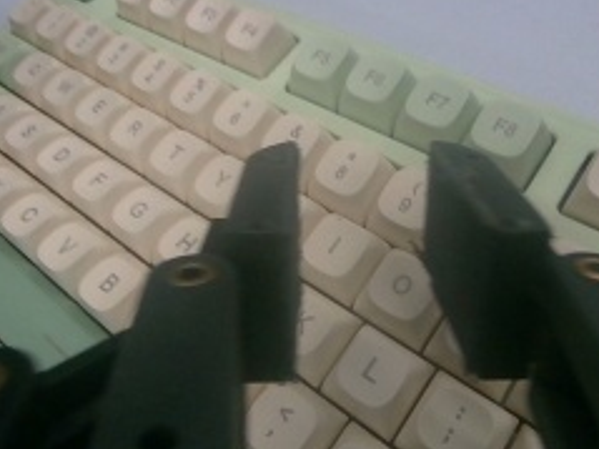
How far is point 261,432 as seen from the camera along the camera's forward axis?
0.109 m

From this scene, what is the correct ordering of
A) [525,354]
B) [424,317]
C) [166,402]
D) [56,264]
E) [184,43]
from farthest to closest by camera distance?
[184,43] > [56,264] > [424,317] > [525,354] > [166,402]

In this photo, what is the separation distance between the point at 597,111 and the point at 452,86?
0.069 meters

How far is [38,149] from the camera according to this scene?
0.548 feet

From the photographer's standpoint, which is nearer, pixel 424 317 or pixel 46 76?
pixel 424 317

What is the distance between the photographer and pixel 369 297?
0.119 m

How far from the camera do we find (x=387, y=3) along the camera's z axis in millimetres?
221

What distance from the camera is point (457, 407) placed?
0.104m

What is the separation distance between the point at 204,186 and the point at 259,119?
0.94 inches

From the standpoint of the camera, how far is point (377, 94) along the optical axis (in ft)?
0.465

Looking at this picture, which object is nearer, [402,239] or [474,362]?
[474,362]

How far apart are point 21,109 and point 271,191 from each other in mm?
131

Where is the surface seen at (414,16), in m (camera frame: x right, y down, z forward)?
(0.047, -0.084, 0.213)

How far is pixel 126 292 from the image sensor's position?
0.439ft

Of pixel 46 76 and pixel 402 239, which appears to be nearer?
pixel 402 239

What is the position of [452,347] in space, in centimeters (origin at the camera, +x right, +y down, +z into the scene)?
(3.1, 2.5, 11.0)

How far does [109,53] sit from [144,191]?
0.198ft

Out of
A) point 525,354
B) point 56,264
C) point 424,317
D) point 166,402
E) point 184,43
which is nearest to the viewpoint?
point 166,402

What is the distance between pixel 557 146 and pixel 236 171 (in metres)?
0.082

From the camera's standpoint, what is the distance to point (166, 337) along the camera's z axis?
0.064m

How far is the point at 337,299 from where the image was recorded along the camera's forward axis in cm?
12.5

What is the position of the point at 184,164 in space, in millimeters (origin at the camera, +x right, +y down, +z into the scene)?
(-31, -17, 150)

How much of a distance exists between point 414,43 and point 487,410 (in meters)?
0.147
